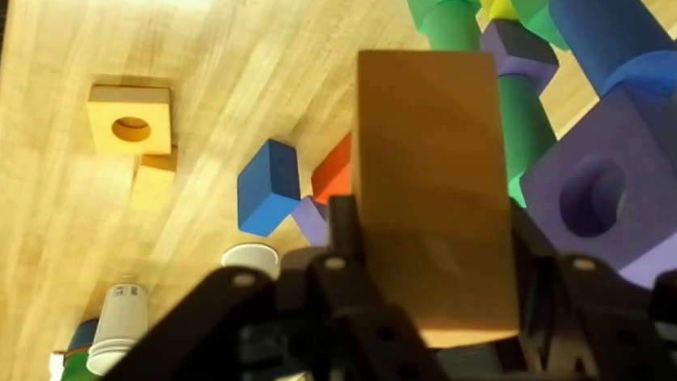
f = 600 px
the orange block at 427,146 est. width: 3.9 centimeters
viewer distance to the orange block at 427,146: 15.5 centimeters
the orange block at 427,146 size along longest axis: 7.9 centimeters
